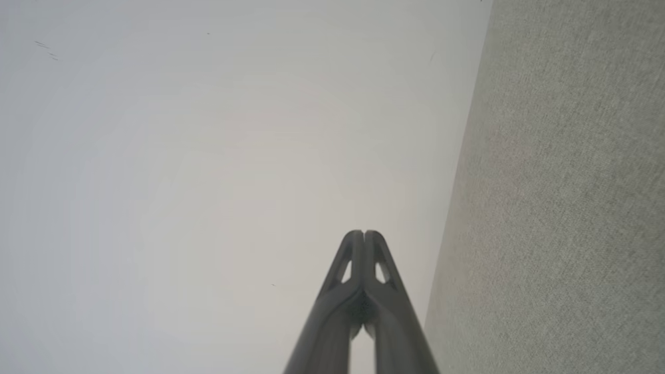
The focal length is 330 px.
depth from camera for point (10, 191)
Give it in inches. approximately 21.1 in
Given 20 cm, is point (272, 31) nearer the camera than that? no
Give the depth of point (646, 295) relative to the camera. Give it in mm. approximately 128 mm
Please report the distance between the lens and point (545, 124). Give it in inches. approximately 8.0 in
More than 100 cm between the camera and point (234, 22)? no
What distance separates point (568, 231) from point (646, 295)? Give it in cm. approximately 5.4 cm
